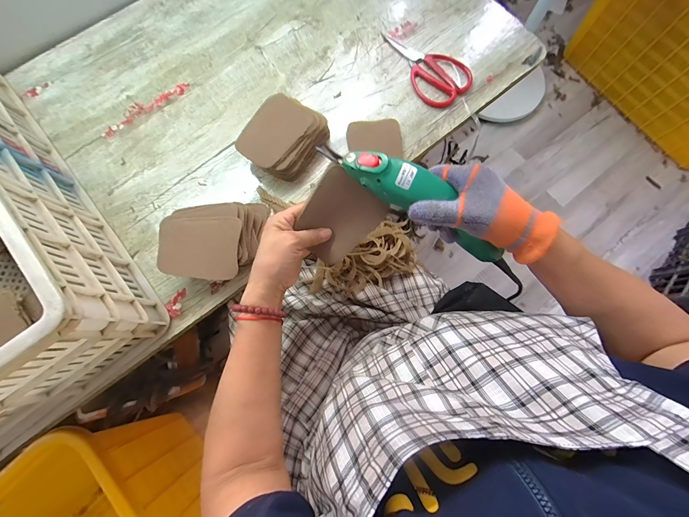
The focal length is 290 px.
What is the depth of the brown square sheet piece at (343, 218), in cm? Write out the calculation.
Opposite edges: (367, 188), (313, 253)
Real span across the view ≈ 10.5 cm
Span in pixels = √((367 − 313)² + (253 − 188)²) = 85 px
Distance from the camera = focal length × real span ÷ span in pixels = 290 × 10.5 ÷ 85 = 35.8 cm
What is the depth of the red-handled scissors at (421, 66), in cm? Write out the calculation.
Opposite edges: (383, 39), (470, 69)
Real span across the view ≈ 16.6 cm
Span in pixels = √((470 − 383)² + (69 − 39)²) = 92 px
Distance from the camera = focal length × real span ÷ span in pixels = 290 × 16.6 ÷ 92 = 52.3 cm
